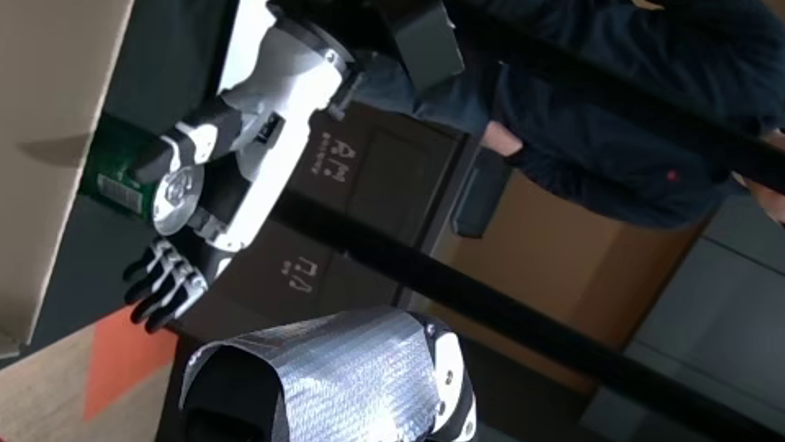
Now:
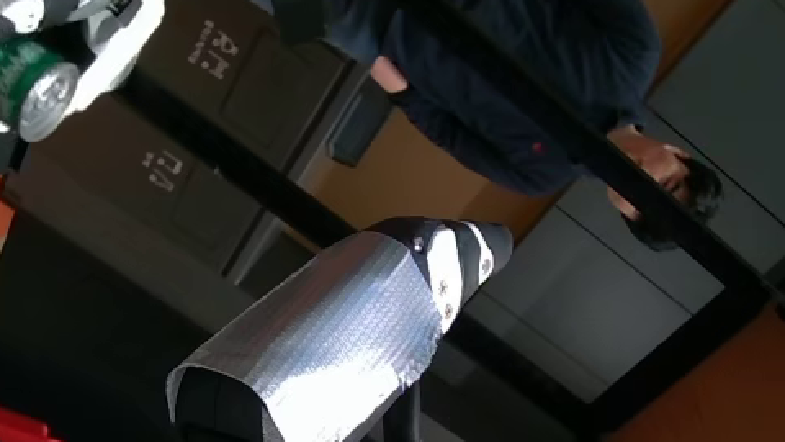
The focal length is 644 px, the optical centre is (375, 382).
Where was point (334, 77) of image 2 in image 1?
[448, 158]
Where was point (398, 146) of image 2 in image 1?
[522, 208]
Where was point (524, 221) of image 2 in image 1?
[669, 259]
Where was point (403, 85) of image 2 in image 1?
[518, 146]
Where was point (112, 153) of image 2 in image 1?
[255, 268]
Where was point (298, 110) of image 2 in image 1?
[418, 194]
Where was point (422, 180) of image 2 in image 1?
[552, 238]
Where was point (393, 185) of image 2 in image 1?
[523, 249]
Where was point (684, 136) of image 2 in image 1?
out of view
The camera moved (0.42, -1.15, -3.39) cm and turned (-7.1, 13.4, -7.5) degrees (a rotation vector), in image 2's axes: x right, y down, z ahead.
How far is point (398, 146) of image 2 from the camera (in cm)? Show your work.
Same point in image 1: (522, 208)
Lens distortion: small
Without the rotation = (522, 208) rotated by (7.1, -13.4, 7.5) degrees = (399, 137)
Disparity in y = 137 - 146 = -9 px, too small to triangulate
Estimated depth ≈ 214.6 cm
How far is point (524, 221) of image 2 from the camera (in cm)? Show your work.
Same point in image 1: (669, 259)
Lens distortion: small
Without the rotation = (669, 259) rotated by (7.1, -13.4, 7.5) degrees = (525, 215)
Disparity in y = 215 - 221 = -6 px, too small to triangulate
Estimated depth ≈ 219.8 cm
